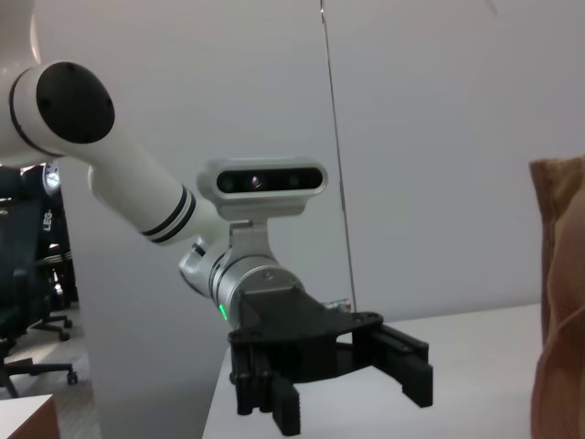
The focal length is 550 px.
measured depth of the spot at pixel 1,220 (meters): 2.13
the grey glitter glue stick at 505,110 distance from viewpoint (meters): Can't see any grey glitter glue stick.
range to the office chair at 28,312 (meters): 2.21
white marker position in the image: No white marker visible.
